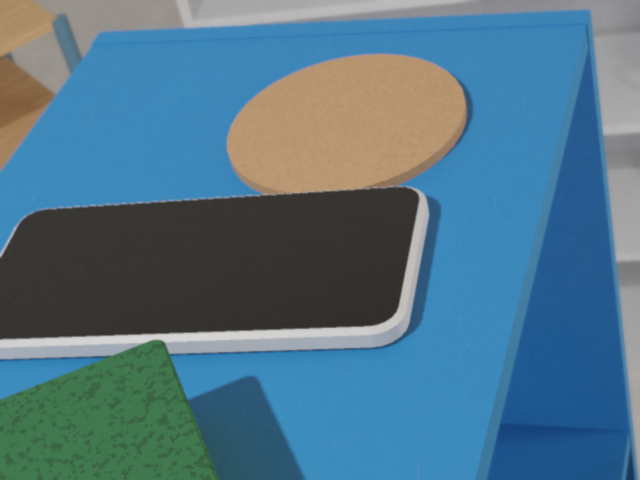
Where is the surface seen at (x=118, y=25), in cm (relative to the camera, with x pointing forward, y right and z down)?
(353.8, -52.1, -55.5)

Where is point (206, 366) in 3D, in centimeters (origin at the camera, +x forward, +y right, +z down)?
(41.5, -3.4, 3.8)

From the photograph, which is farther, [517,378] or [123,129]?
[517,378]

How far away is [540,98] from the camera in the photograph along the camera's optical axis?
1.604ft

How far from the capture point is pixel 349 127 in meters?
0.493

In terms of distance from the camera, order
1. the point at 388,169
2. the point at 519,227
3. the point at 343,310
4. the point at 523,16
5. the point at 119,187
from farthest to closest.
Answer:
the point at 523,16 > the point at 119,187 > the point at 388,169 > the point at 519,227 > the point at 343,310

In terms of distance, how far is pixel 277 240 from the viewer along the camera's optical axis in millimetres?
443

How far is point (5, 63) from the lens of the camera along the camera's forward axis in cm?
201.2

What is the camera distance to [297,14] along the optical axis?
1.879 meters

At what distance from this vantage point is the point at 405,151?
47.4cm

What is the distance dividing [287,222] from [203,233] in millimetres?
29

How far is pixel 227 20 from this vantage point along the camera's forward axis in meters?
1.903

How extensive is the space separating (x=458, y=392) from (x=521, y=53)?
6.98 inches

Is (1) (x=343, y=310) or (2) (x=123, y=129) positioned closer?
(1) (x=343, y=310)

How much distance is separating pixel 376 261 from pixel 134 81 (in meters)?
0.181

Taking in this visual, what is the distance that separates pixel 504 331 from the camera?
0.399 meters

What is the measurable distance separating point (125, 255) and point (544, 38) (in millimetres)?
183

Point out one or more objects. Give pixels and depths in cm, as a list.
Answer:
- coaster (347, 125): 49.4 cm
